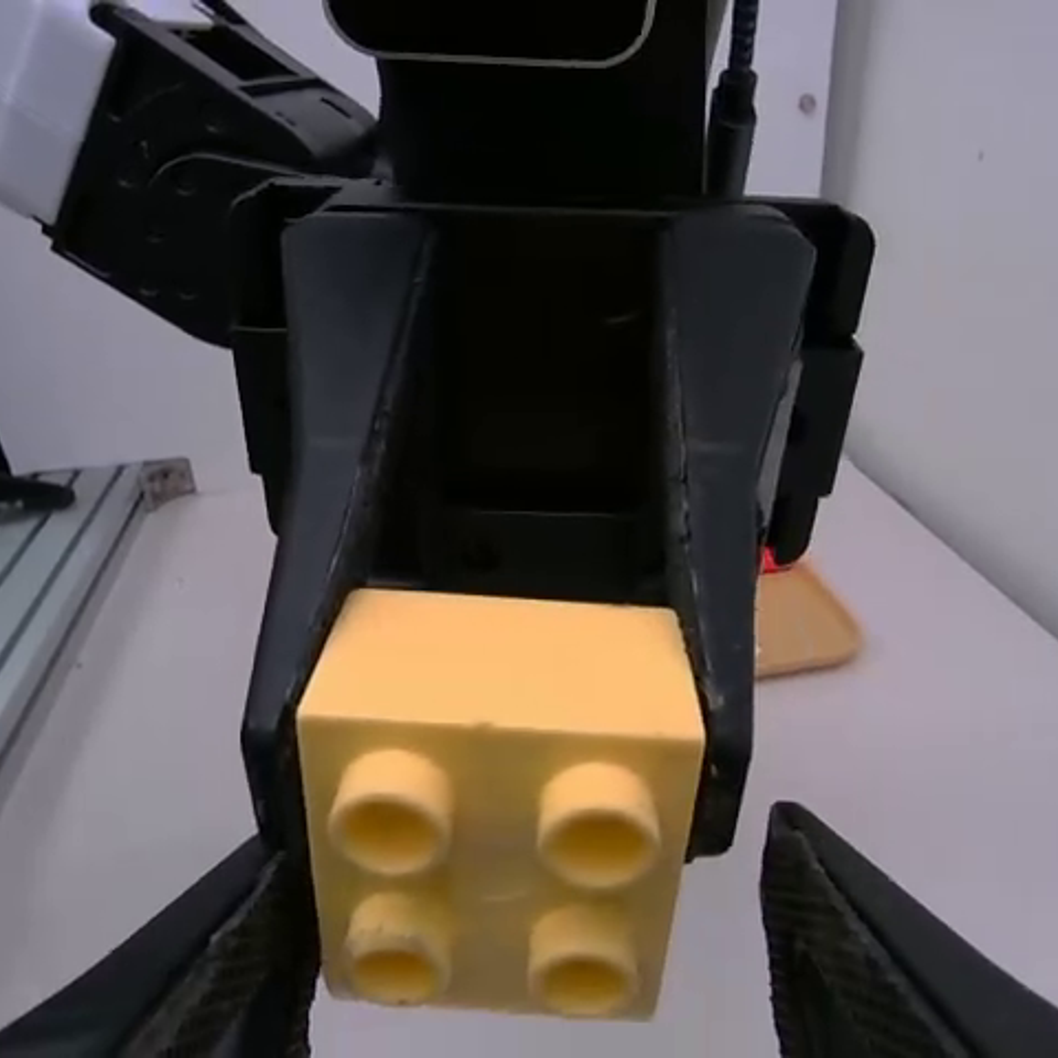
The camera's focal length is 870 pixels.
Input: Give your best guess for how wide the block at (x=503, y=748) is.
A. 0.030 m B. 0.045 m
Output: A
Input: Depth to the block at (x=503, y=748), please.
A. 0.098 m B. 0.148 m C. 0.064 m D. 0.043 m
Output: C
